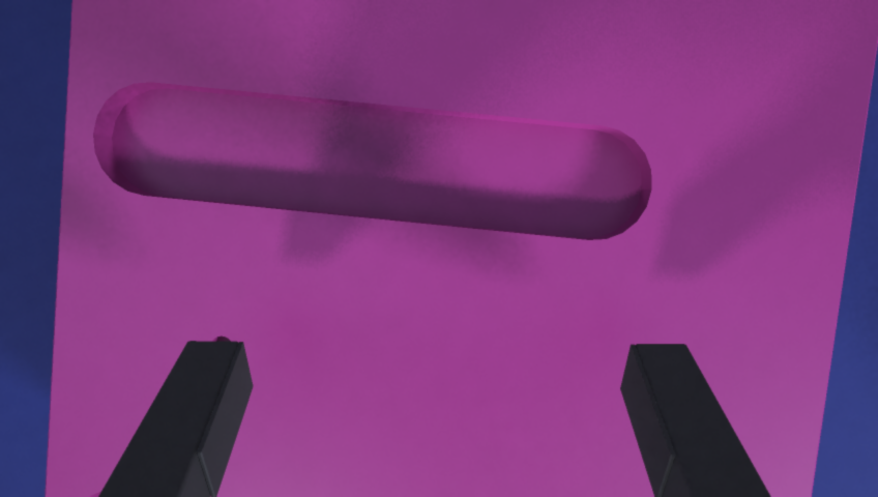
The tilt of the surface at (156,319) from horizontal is 0°.
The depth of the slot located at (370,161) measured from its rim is 0.007 m.
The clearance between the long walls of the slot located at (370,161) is 0.024 m.
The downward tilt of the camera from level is 86°.
